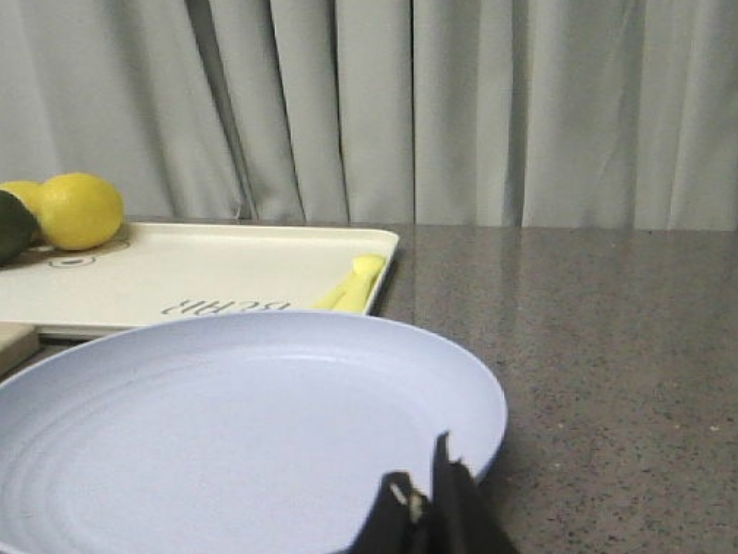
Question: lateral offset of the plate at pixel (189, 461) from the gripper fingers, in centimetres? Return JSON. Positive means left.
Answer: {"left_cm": 10.3}

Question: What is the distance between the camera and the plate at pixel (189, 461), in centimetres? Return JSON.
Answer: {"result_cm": 31.7}

